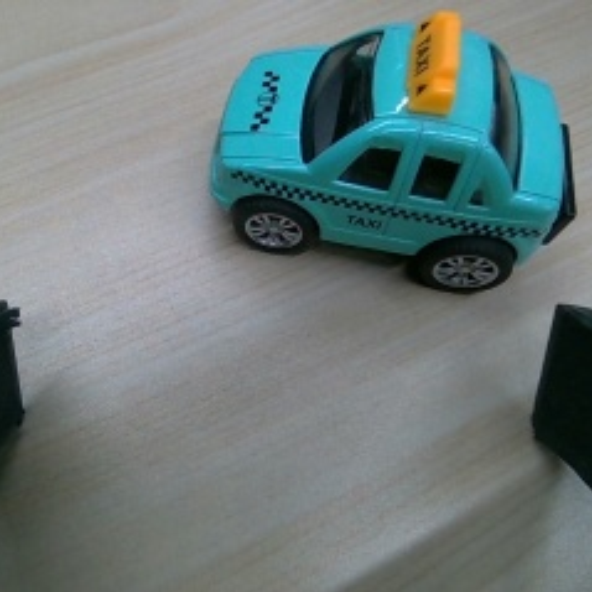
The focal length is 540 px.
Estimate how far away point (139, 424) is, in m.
0.10
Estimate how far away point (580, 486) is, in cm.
9.4
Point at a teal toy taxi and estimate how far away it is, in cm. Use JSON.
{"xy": [392, 147], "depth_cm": 8.8}
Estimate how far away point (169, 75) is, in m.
0.14
